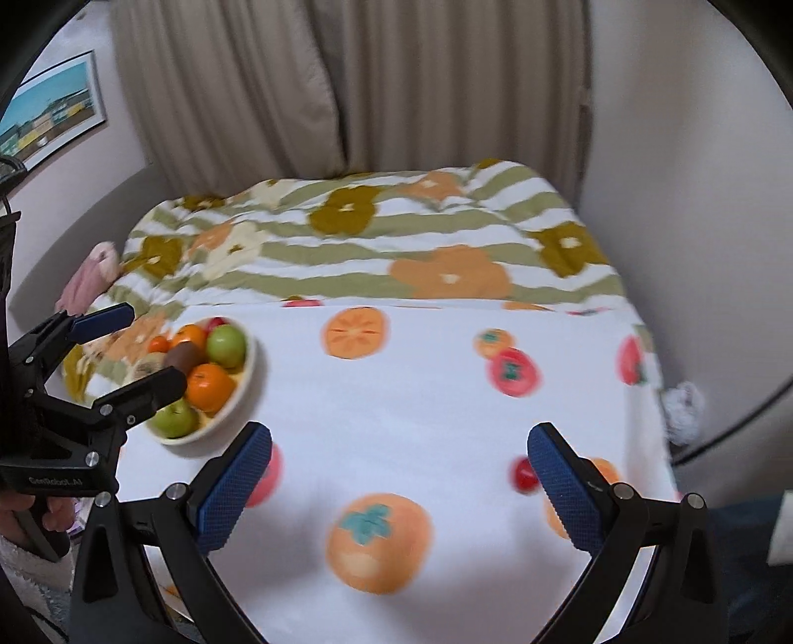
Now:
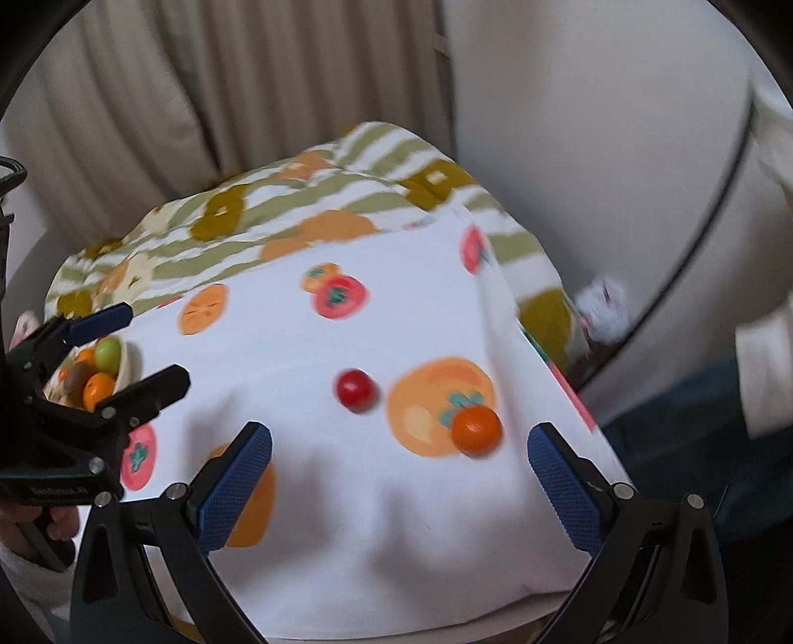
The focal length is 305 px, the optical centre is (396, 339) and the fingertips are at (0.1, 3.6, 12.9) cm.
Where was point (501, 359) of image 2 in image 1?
[640, 474]
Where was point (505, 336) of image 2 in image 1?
[652, 458]
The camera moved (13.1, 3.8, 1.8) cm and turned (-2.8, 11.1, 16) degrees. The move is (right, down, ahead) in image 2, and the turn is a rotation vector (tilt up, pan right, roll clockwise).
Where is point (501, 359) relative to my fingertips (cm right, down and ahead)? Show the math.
Same point in image 1: (640, 474)
Lens distortion: too large to triangulate
Depth ≈ 21.9 cm
Right of the camera ≈ 7.8 cm
Down from the camera ≈ 1.5 cm
Offset = (right, down, depth) - fingertips = (7.8, 1.5, 21.9) - (0.1, 3.6, 12.9) = (7.7, -2.1, 9.0) cm
Between the fingers? no
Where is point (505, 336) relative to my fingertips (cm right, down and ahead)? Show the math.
Same point in image 1: (652, 458)
Lens distortion: too large to triangulate
Depth ≈ 21.4 cm
Right of the camera ≈ 8.0 cm
Down from the camera ≈ -0.2 cm
Offset = (right, down, depth) - fingertips = (8.0, -0.2, 21.4) - (0.1, 3.6, 12.9) = (7.9, -3.8, 8.5) cm
Between the fingers? no
